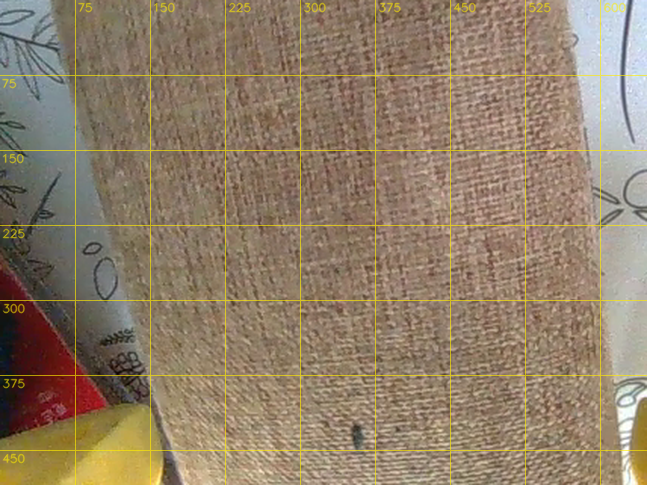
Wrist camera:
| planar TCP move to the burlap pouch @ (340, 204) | Left: 0.3 inches, up: 1.6 inches |
